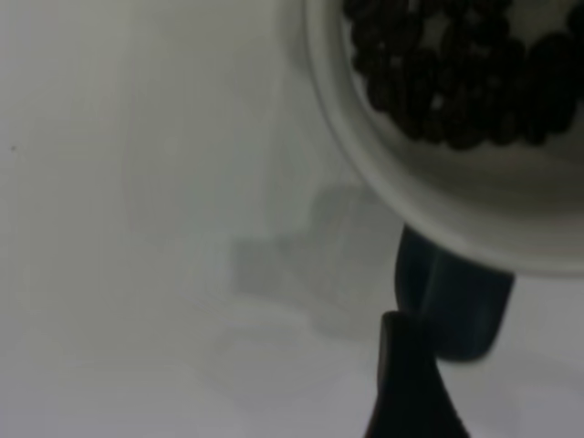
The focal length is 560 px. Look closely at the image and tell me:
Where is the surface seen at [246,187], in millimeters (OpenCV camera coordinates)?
(-19, -14, 206)

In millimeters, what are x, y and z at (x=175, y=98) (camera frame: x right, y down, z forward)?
(-43, -45, 198)

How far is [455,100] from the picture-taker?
0.592 feet

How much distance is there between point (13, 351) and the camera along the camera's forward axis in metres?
0.249

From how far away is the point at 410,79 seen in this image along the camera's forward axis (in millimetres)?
181

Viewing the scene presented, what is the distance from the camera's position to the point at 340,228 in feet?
0.674

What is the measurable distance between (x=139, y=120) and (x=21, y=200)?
61 millimetres

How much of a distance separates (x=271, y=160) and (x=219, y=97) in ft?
0.093

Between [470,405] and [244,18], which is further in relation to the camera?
[470,405]

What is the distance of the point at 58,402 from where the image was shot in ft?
0.835

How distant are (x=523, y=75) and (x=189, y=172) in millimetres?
118

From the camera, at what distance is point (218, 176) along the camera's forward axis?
8.11 inches

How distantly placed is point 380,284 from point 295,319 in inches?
1.46

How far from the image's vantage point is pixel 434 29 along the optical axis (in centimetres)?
17.5

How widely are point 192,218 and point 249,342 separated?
0.185 feet

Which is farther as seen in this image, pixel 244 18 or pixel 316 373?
pixel 316 373

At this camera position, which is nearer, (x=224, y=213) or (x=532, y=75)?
(x=532, y=75)

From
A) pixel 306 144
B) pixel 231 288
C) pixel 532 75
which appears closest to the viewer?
pixel 532 75

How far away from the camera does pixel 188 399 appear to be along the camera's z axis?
243mm

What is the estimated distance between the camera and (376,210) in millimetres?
201

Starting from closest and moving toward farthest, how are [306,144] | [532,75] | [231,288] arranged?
[532,75]
[306,144]
[231,288]

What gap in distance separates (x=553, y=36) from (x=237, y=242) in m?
0.126

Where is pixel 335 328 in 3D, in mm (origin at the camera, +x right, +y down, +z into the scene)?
(15, 40, 220)
